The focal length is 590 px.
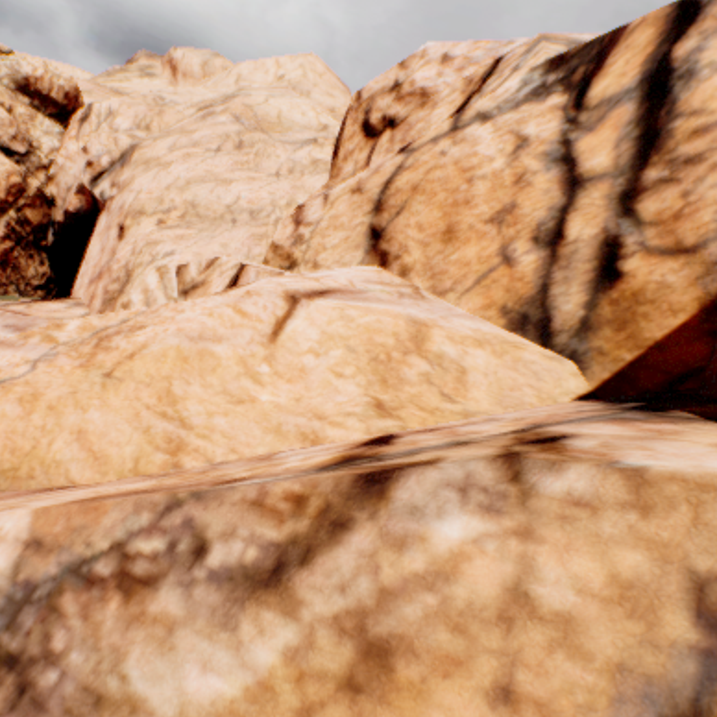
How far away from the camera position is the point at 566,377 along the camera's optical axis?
354 inches

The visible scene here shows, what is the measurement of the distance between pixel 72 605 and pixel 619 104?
1109 cm

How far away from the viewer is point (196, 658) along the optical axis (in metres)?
2.73

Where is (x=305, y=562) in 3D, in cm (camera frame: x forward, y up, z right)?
(291, -103, -27)

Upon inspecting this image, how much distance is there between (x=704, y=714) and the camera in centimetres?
250

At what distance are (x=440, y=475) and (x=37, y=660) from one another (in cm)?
235

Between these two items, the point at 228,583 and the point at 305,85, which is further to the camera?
the point at 305,85

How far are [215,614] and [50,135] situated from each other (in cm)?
2849

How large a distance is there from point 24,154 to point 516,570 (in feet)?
90.8

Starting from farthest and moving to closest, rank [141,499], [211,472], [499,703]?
[211,472]
[141,499]
[499,703]

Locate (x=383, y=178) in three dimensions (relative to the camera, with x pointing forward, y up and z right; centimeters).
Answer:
(1398, 406, 46)

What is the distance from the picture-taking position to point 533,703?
8.58 feet

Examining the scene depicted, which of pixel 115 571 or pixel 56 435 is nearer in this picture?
pixel 115 571

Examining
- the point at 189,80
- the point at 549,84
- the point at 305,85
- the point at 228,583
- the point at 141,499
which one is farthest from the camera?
the point at 189,80

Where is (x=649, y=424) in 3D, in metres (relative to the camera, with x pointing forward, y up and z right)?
(4.07, -0.43, 1.80)

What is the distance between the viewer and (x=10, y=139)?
76.2ft

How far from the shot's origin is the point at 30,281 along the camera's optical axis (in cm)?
2492

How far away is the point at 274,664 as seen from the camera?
275 centimetres

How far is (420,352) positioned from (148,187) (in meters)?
12.7

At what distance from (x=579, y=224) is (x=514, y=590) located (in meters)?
8.35

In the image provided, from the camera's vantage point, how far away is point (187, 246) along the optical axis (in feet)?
51.2

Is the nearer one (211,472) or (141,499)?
(141,499)

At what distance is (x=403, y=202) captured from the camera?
13.1 metres
